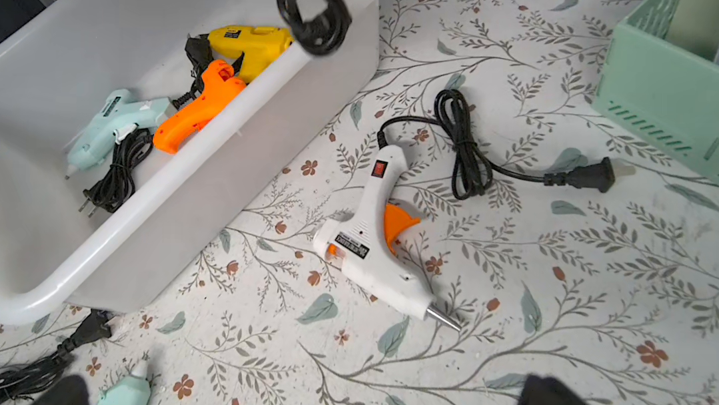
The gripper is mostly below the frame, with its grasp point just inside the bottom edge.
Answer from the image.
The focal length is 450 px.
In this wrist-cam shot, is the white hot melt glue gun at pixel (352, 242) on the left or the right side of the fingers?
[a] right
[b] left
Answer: a
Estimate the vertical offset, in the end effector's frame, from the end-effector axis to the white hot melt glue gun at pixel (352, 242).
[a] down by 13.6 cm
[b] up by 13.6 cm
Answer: a
